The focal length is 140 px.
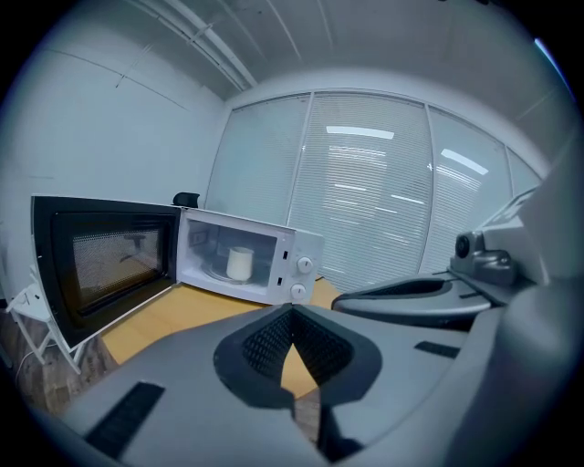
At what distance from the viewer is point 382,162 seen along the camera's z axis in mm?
882

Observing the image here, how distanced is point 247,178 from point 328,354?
1.50m

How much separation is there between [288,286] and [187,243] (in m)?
0.36

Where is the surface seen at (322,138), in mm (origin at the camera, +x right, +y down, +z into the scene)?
(264, -839, 1042)

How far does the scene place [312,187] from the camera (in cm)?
108.2

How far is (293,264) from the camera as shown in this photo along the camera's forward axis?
1.173 feet

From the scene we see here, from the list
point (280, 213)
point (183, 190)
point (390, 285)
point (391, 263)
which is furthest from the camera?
point (183, 190)

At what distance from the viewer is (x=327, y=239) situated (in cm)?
104.4

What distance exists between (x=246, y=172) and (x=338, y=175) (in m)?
0.92

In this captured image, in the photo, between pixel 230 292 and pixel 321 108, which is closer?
pixel 230 292

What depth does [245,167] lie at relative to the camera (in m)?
1.34

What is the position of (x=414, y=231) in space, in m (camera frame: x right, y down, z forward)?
(0.889, -0.023, 0.807)

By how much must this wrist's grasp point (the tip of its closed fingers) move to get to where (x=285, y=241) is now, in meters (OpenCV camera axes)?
(-0.028, -0.034, 0.271)

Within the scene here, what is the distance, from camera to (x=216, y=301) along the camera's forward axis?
36.6 centimetres

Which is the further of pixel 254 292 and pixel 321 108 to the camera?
pixel 321 108

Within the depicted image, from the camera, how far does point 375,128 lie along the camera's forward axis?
2.891ft

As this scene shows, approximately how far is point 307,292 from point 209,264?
0.38m

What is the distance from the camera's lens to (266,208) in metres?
1.24

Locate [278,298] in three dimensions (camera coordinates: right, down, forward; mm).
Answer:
(-40, 192, 387)

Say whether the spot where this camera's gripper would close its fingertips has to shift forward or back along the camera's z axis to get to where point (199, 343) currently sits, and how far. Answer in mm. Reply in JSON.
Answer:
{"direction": "back", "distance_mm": 67}

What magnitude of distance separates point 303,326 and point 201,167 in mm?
2033

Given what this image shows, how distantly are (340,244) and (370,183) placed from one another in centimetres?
52.1

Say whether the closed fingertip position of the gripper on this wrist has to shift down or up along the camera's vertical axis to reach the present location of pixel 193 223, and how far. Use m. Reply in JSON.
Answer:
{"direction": "up", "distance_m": 0.091}

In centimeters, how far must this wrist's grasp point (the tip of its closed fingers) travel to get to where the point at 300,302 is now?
29.5

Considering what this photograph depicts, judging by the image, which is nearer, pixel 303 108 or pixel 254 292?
pixel 254 292

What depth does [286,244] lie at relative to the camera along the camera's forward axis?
382 mm

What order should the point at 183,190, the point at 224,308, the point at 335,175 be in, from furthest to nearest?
the point at 183,190, the point at 335,175, the point at 224,308
